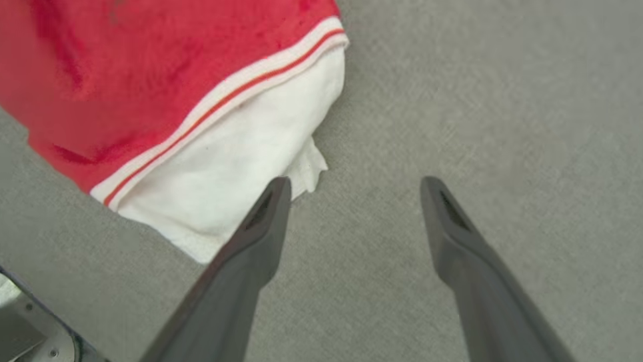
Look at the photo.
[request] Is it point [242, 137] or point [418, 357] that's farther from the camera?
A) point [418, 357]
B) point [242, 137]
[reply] A
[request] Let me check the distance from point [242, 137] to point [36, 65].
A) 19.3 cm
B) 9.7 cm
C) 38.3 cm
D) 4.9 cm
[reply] B
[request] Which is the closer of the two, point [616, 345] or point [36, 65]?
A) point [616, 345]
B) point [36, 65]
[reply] B
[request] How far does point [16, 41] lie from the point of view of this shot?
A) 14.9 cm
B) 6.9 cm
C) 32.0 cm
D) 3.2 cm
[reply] A
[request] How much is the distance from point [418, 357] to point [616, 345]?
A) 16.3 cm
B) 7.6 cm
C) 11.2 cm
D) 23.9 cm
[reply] A
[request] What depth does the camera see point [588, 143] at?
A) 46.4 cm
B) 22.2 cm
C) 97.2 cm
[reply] B
